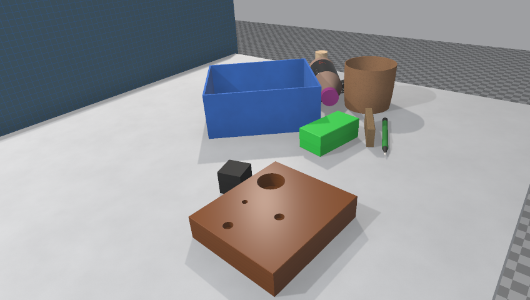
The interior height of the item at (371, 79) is 71 mm.
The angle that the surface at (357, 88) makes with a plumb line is 2 degrees.
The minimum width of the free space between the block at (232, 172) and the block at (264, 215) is 7 mm.
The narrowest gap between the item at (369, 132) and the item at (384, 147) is 11 mm.
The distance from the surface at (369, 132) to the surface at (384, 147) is 30 mm.
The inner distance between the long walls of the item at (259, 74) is 147 mm.
